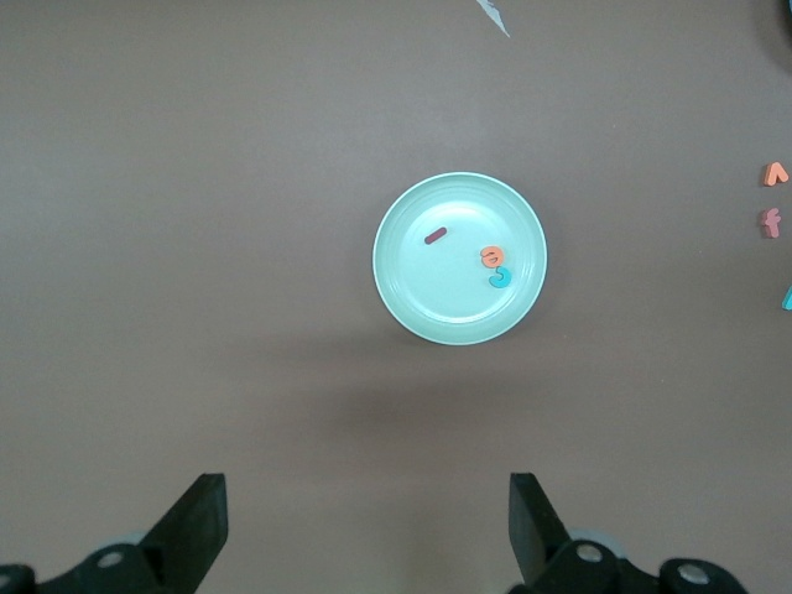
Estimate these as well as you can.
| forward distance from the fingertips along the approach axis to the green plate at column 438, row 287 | 41.1 centimeters |
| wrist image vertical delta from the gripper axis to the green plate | 4.4 centimeters up |
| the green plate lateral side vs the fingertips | right |
